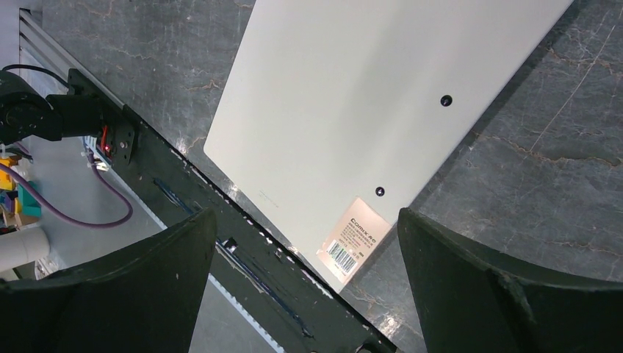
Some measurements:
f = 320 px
By how much should the gripper move forward to bring its tips level with the cream folder located at (367, 110)? Use inches.
Answer:
approx. 5.0 inches
How much lateral travel brings the tool tip in line with the cream folder located at (367, 110)? Use inches.
Answer:
right: 1.9 inches
